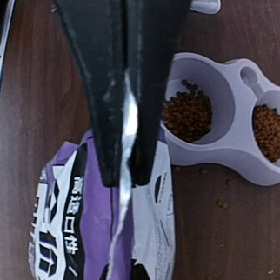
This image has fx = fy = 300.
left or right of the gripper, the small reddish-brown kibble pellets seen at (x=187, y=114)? Right.
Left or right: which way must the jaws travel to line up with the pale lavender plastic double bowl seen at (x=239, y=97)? Right.
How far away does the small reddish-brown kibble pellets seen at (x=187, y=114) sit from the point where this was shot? Approximately 40.4 cm.
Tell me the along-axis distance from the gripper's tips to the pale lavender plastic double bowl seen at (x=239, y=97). Approximately 30.9 cm.
